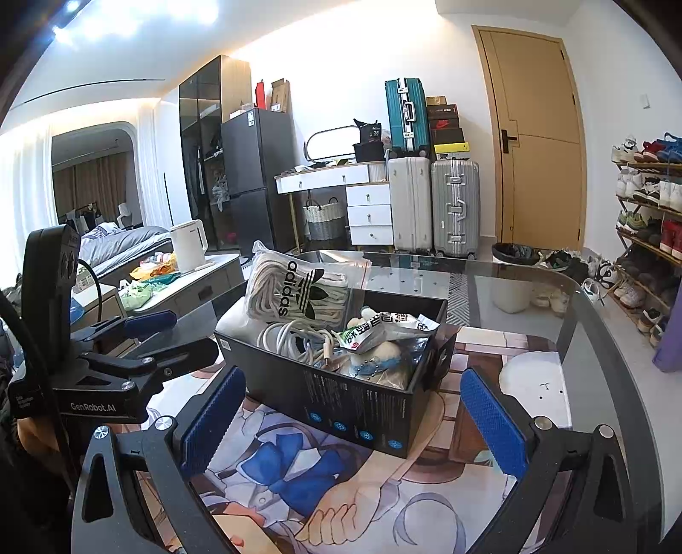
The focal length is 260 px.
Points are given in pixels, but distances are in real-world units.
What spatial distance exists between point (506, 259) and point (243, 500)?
1.194 meters

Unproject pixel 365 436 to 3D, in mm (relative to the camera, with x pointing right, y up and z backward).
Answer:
(8, -101, -168)

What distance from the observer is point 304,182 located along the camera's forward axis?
200.2 cm

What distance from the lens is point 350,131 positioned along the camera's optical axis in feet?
6.605

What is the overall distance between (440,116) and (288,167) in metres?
1.489

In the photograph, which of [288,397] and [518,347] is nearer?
[288,397]

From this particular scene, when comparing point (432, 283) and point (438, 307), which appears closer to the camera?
point (438, 307)

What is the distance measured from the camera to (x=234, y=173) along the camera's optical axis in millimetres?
2160

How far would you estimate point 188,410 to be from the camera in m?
0.067

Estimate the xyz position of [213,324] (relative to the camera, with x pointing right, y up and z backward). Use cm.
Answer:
(-22.9, -4.8, -38.2)

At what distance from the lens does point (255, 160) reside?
2.008 meters

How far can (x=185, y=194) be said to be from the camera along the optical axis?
2.523m

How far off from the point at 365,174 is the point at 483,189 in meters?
1.048

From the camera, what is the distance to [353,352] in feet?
0.551

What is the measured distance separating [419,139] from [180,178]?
2742 millimetres

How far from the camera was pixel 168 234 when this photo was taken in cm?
163.5

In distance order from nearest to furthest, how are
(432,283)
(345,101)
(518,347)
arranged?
(518,347), (432,283), (345,101)

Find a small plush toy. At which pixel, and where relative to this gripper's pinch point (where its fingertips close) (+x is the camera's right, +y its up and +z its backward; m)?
[386, 356], offset (0.021, -0.005, -0.045)
